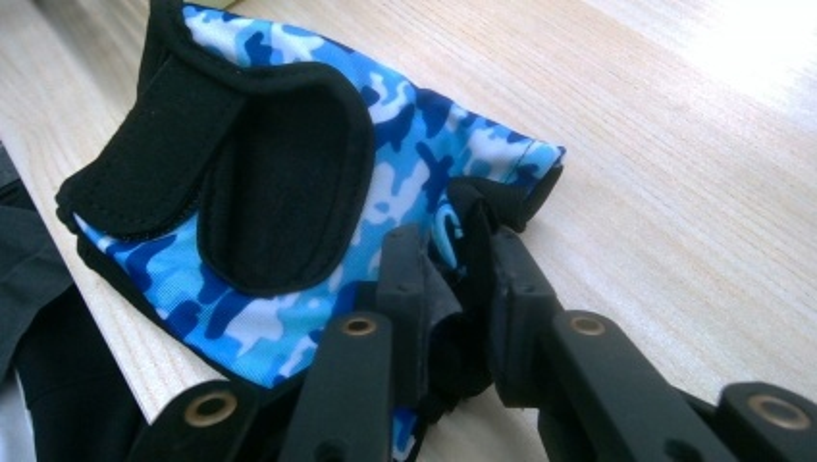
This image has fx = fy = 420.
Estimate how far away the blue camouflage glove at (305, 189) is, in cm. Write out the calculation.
Physical size: about 6.9 cm
Endpoints: (221, 367), (368, 58)
Size in pixels = sqrt((368 - 221)^2 + (367 - 58)^2) = 342 px
Distance from the camera = focal length * physical size / size in pixels = 420 * 6.9 / 342 = 8.5 cm
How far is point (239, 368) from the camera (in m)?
0.082
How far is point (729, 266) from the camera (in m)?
0.111
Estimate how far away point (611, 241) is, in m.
0.117
